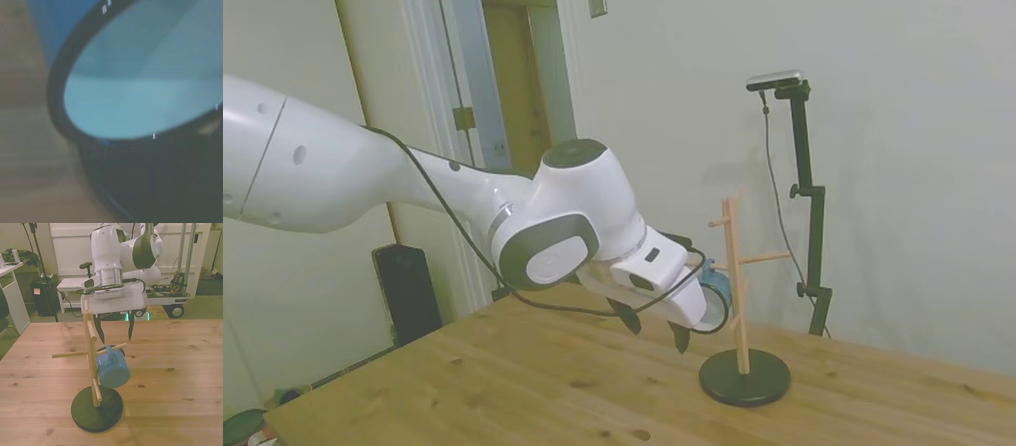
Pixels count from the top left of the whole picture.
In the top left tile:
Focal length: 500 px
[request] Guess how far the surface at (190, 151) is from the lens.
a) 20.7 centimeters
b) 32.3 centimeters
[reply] b) 32.3 centimeters
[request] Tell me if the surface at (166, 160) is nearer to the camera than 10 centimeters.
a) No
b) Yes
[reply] a) No
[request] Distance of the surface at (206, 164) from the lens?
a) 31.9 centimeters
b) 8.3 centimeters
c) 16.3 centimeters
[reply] a) 31.9 centimeters
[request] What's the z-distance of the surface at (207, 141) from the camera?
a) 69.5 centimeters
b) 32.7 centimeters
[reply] b) 32.7 centimeters
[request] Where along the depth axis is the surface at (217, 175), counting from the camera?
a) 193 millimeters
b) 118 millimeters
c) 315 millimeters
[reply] c) 315 millimeters
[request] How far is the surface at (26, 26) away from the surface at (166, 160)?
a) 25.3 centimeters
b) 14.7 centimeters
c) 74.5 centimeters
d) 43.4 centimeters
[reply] b) 14.7 centimeters
